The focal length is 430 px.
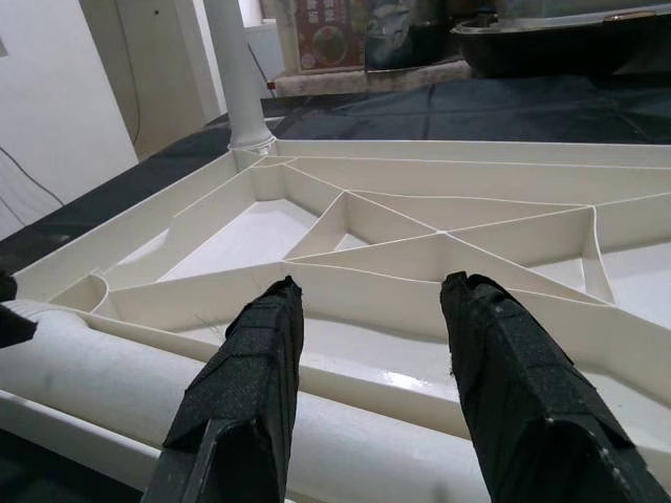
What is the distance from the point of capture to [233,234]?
1.106ft

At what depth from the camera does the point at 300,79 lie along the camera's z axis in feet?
3.486

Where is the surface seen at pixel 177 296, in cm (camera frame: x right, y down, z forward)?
(-8.5, 2.7, 23.4)

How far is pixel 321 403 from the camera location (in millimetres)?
139

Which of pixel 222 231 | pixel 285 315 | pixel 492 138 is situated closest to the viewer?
pixel 285 315

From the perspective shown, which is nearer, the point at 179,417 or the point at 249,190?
the point at 179,417

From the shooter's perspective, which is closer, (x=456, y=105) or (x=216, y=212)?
(x=216, y=212)

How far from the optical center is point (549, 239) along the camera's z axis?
0.786 ft

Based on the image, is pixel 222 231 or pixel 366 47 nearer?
pixel 222 231

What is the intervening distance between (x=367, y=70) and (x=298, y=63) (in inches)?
7.13

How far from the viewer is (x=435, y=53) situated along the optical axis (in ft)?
3.460

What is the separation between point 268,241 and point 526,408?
26.6 cm

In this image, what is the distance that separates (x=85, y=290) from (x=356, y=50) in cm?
97.2

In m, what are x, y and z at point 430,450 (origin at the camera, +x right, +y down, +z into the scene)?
(0.027, 0.057, 0.120)

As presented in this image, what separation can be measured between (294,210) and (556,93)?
508 mm

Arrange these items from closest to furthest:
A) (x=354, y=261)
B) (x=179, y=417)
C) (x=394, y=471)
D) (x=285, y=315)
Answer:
(x=179, y=417)
(x=285, y=315)
(x=394, y=471)
(x=354, y=261)

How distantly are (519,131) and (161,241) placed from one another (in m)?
0.420

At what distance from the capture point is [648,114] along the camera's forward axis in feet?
1.659

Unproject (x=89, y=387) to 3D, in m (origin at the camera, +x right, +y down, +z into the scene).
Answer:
(-0.094, 0.054, 0.165)

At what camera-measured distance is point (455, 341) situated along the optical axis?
9.6cm

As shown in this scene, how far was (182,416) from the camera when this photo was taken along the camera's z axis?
63 mm

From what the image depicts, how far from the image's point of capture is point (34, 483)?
17.3 cm

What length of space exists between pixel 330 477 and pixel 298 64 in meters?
1.104
